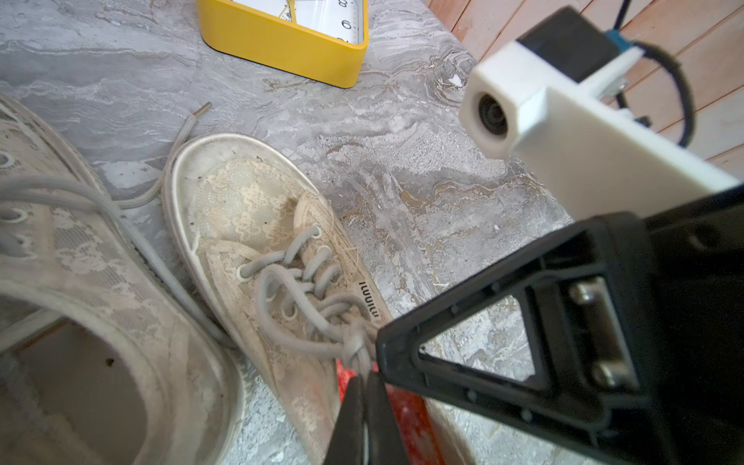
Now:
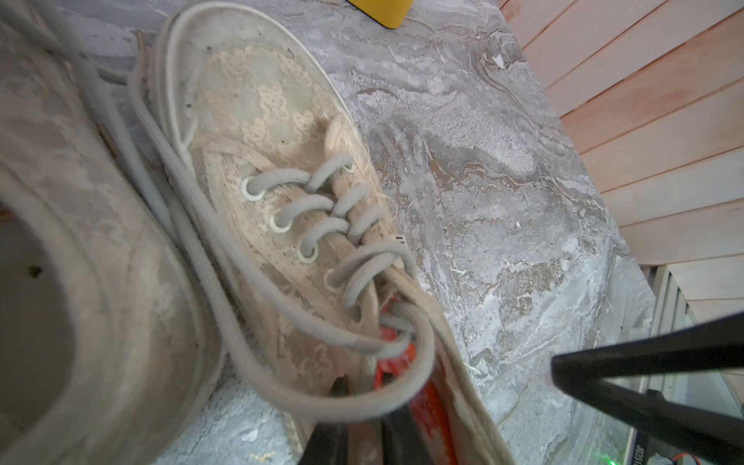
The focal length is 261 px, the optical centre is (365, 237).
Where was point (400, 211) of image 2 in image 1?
[379, 244]
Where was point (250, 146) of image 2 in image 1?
[240, 239]
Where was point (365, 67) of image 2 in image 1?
[330, 129]
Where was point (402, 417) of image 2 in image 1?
on the gripper
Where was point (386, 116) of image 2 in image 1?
[355, 165]
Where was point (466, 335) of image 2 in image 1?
[457, 341]
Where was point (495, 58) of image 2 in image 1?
[452, 79]
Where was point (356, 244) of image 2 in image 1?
[321, 298]
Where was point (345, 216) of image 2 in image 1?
[311, 279]
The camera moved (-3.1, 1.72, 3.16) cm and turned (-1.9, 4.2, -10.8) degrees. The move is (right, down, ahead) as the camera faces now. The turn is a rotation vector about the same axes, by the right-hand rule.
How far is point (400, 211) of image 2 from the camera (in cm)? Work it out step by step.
Match in image 1: (379, 244)
Lens distortion: small
Without the rotation = (379, 244) rotated by (1.9, -4.2, 10.8) degrees = (359, 236)
Parallax in x = 359 − 400 = -41 px
Pixels from centre = 359 − 365 = -6 px
Depth = (focal length × move right − pixels from centre × move ahead) / parallax = (261 × (-3.1) − (-6) × 3.16) / (-41) = (-809.1 − (-18.96)) / (-41) = -790.14 / (-41) = 19.3 cm
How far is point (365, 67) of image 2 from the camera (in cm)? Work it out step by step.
Match in image 1: (330, 129)
Lens distortion: small, but non-square pixels can throw off triangulation
Depth ≈ 20.6 cm
